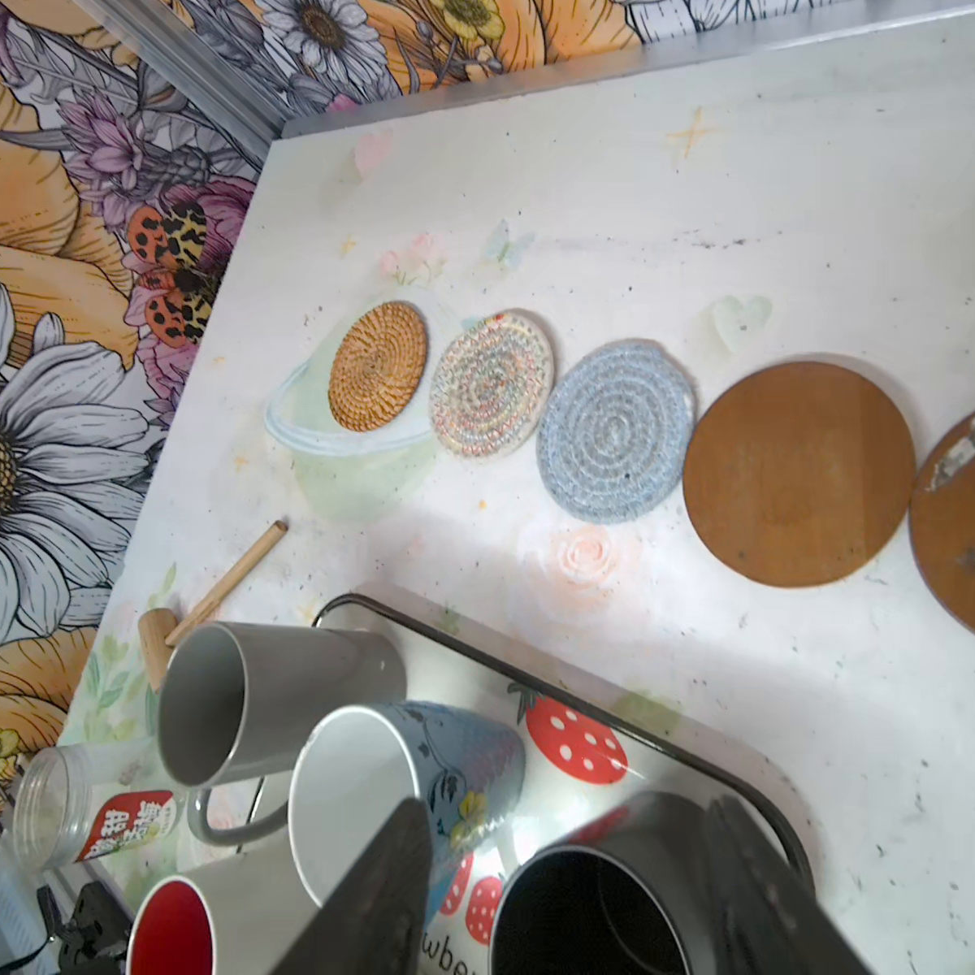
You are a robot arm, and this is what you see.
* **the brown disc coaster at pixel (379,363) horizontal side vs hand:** Left.
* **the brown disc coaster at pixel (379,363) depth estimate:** 45.4 centimeters.
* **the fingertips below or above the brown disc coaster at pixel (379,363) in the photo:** Below.
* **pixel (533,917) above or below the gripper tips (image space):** Below.
